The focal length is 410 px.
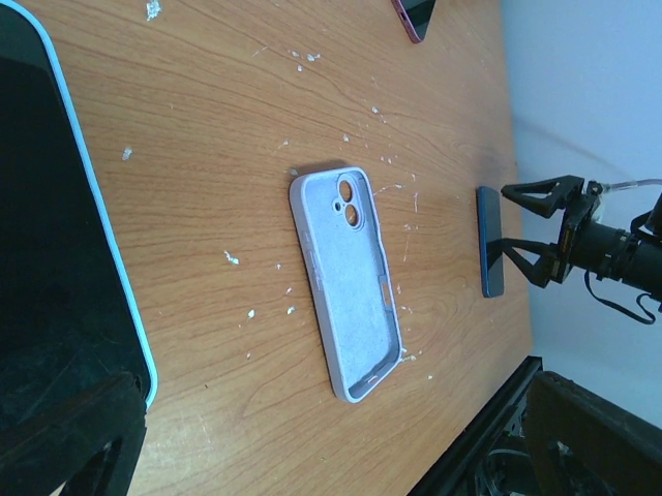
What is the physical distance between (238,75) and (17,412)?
180mm

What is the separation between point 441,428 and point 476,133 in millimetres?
378

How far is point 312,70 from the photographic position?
27.2 centimetres

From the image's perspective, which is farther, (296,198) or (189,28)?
(296,198)

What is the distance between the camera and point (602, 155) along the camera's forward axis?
670 millimetres

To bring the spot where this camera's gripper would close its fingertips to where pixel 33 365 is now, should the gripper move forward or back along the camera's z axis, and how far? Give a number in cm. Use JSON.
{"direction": "forward", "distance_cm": 3.1}

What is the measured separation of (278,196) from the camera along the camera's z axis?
23.7cm

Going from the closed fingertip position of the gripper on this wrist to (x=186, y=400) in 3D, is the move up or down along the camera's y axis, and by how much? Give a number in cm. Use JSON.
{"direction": "down", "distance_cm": 3.3}

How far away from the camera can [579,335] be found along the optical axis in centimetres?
70.3

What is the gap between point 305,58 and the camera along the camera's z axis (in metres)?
0.267

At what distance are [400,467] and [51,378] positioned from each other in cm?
28.2

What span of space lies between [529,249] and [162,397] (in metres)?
0.529

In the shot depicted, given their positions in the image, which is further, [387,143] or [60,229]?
[387,143]

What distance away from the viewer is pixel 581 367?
2.315ft

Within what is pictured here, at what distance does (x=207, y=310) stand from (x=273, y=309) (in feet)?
0.144

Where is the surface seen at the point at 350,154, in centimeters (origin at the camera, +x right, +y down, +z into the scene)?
(1.7, -7.0, 30.0)

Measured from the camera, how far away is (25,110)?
5.11 inches

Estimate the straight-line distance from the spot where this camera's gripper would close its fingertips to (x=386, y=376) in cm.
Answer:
21.0

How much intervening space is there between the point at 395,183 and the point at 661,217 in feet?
1.005

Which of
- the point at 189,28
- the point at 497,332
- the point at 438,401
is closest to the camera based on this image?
the point at 189,28

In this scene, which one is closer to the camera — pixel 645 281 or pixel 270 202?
pixel 270 202

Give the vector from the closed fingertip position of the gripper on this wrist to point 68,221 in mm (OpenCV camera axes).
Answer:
(-90, -44, 42)

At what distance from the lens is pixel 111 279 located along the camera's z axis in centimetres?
14.7

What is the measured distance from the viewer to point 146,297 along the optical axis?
17.0cm

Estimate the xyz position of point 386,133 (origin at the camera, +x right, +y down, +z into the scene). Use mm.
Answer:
(50, -99, 347)

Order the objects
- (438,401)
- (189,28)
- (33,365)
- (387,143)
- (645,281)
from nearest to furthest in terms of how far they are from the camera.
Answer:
1. (33,365)
2. (189,28)
3. (387,143)
4. (438,401)
5. (645,281)

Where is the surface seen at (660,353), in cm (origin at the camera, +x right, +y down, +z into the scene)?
(53.2, 16.7, 64.0)
